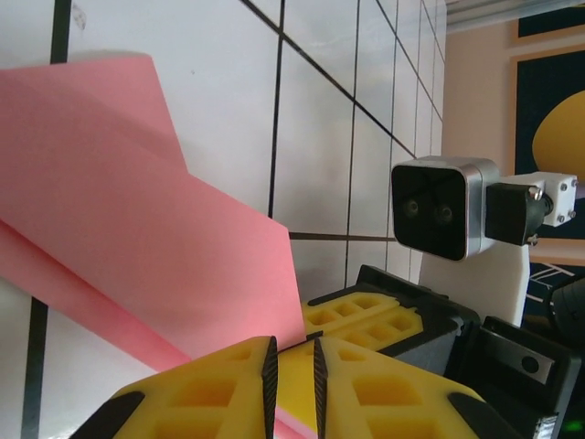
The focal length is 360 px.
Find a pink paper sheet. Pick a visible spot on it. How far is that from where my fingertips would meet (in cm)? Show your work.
Where the fingertips would meet: pixel (296, 353), depth ≈ 9.4 cm
Pink paper sheet: pixel (189, 260), depth ≈ 10.6 cm
Forward = object depth - fingertip depth = 10.6 - 9.4 = 1.2 cm
Right of the fingertips ≈ -3.1 cm
Down from the fingertips ≈ -2.3 cm
Total distance = √(forward² + right² + down²) = √(1.2² + (-3.1)² + (-2.3)²) = 4.0 cm
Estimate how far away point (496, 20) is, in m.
0.633
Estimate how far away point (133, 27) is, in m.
0.109
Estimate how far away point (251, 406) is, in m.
0.061
